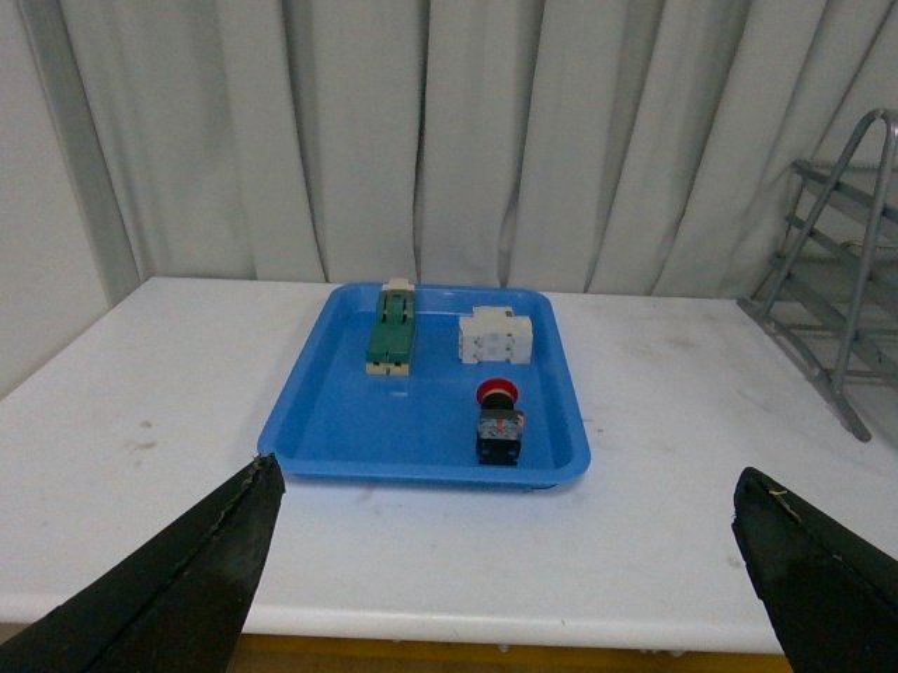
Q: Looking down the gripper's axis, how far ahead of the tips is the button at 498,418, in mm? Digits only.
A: 303
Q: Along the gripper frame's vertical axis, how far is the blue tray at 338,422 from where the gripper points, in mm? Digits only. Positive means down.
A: +250
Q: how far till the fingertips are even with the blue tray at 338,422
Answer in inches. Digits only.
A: 13.1
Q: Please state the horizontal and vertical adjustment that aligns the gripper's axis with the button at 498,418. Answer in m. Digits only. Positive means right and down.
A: (+0.034, +0.223)
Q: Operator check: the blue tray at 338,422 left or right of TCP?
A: left
